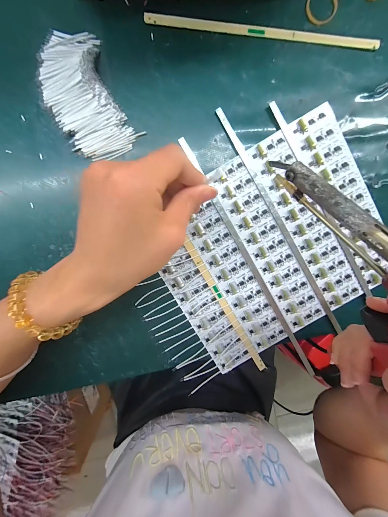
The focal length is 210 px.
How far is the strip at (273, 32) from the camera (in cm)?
20.3
